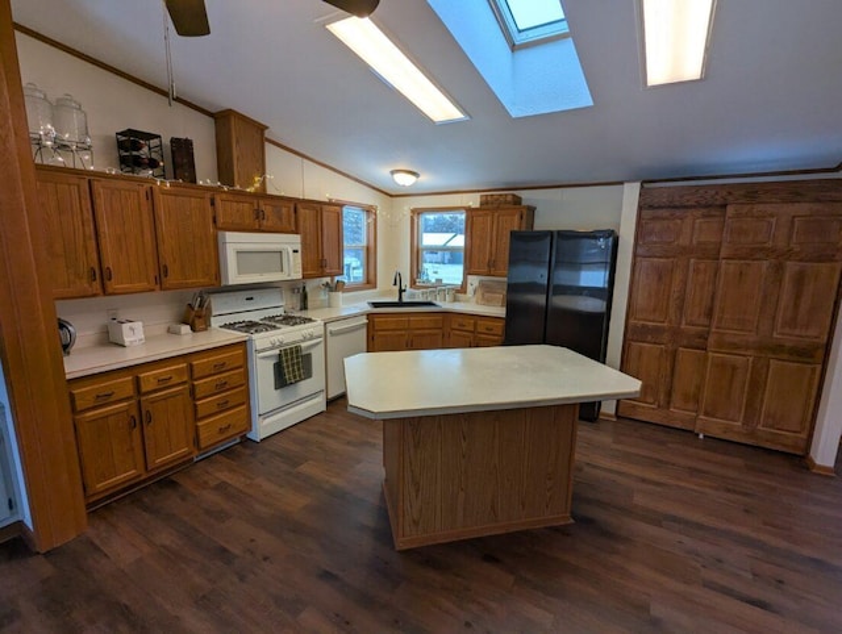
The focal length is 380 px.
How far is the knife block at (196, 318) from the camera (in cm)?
310.0
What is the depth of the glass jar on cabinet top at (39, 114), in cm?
224.8
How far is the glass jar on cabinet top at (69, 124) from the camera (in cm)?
235.7
